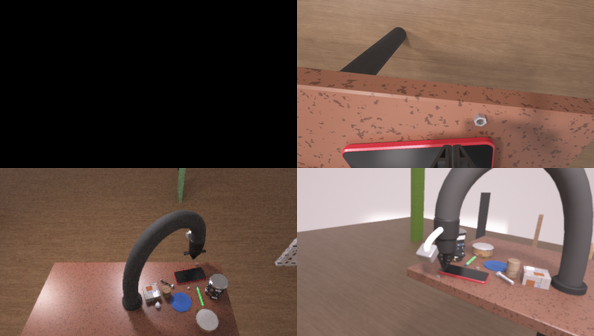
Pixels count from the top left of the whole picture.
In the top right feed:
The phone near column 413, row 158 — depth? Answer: 15.5 centimetres
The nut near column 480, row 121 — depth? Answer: 13.6 centimetres
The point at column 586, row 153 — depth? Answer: 158.8 centimetres
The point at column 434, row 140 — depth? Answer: 14.8 centimetres
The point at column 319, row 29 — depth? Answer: 99.7 centimetres
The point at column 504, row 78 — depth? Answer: 114.6 centimetres
